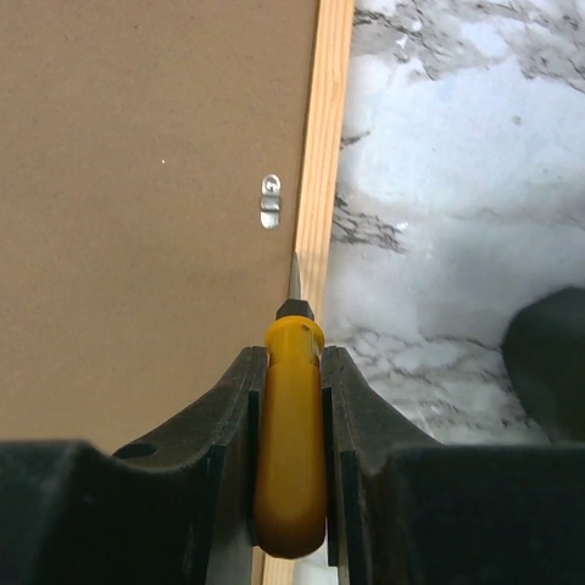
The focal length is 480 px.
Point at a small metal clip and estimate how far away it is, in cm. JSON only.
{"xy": [271, 201], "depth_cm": 21.7}
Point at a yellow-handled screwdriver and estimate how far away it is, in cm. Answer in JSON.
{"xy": [290, 451], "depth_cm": 10.1}
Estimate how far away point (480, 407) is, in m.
0.247
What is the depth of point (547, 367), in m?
0.186
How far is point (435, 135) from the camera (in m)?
0.226
